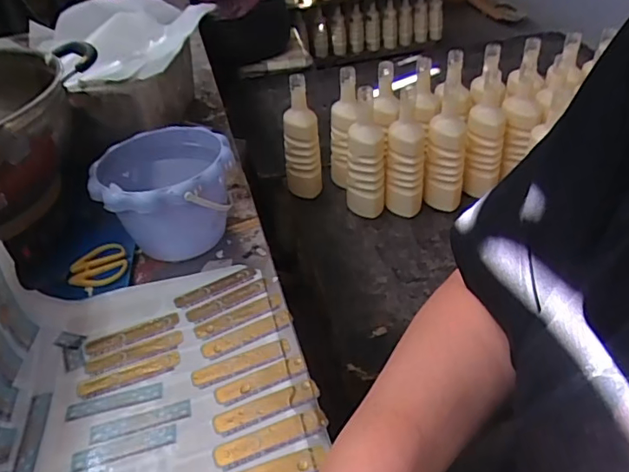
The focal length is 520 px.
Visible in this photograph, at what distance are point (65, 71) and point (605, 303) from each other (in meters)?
0.599

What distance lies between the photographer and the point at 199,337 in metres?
0.518

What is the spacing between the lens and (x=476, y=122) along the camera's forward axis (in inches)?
42.18

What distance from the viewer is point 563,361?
0.266 metres

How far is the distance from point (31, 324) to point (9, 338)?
0.039 metres

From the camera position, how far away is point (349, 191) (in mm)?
1098

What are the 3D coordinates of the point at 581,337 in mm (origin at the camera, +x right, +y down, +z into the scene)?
(130, 50, 255)

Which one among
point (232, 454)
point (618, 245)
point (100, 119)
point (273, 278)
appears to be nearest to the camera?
point (618, 245)

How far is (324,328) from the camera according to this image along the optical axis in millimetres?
1035

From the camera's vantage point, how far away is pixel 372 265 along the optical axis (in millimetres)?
971

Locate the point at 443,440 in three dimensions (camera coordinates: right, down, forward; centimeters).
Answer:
(7.9, 12.4, 31.9)

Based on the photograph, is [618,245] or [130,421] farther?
[130,421]

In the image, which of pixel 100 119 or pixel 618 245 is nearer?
pixel 618 245

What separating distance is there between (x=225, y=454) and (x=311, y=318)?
615mm

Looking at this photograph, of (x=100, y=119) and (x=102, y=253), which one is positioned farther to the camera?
(x=100, y=119)

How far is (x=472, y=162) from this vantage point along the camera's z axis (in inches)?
42.35

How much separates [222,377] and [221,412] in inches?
1.46

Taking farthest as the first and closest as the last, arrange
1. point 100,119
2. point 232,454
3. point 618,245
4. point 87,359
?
point 100,119, point 87,359, point 232,454, point 618,245

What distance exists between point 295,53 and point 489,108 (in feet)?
4.514

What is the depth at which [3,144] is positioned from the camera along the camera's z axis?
0.517 m

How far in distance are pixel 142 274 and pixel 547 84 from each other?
0.943 meters

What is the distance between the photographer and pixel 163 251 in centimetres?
60.0

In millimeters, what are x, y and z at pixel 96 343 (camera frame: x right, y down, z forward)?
(-217, 107, 522)
